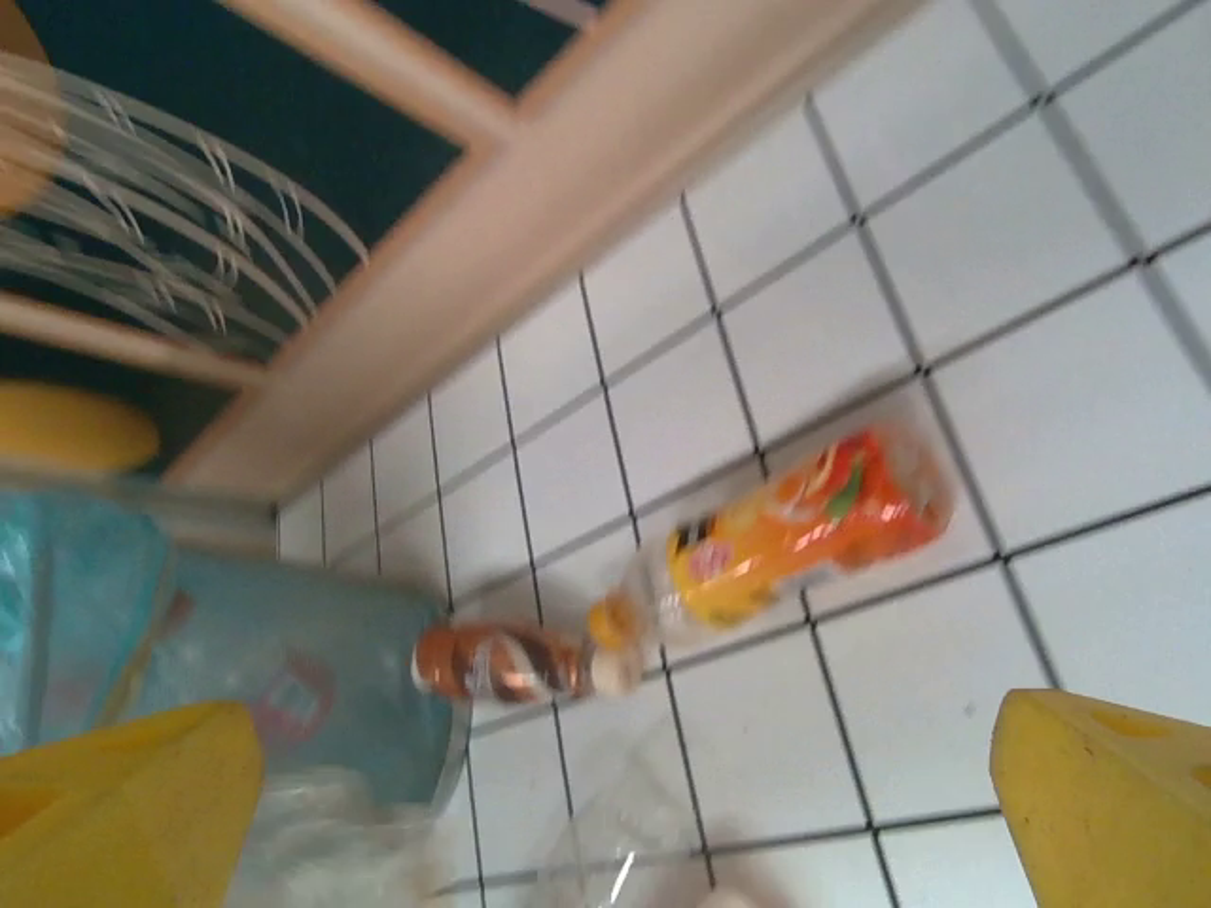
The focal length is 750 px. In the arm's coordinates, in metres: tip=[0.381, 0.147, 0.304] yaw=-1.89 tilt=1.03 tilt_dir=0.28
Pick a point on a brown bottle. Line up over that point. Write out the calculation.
Brown bottle: pixel (511, 663)
Going straight down, the gripper lands at: (1119, 712)
Offset right in the image ≈ -0.309 m
Offset up in the image ≈ 0.034 m
Image right, in the arm's axes = (cos(yaw), sin(yaw)) = (cos(-1.89), sin(-1.89)) = (-0.314, -0.949)
Image up, in the arm's axes = (-sin(yaw), cos(yaw)) = (0.949, -0.314)
Move = offset right × image right + offset up × image up = -0.309 × (-0.314, -0.949) + 0.034 × (0.949, -0.314) = (0.129, 0.283) m
New position = tip + move = (0.381, 0.147) + (0.129, 0.283) = (0.510, 0.430) m
Distance to move = √(0.129² + 0.283²) = 0.311 m
Already lined up (within 0.02 m)? 0.311 ≥ 0.02, so no
